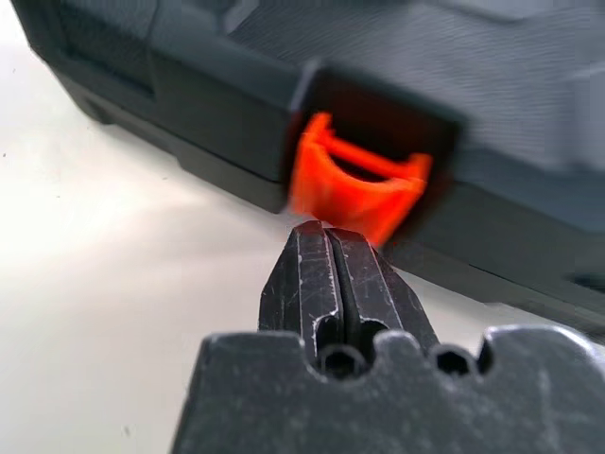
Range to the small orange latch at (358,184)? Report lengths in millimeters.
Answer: 80 millimeters
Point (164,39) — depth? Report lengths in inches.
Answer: 3.3 inches
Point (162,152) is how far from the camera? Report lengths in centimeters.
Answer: 14.4 centimeters
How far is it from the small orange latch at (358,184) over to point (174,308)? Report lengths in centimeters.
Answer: 7.3 centimeters
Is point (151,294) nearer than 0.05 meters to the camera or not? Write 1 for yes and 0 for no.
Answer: 0
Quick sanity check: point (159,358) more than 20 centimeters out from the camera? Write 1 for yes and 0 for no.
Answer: 0
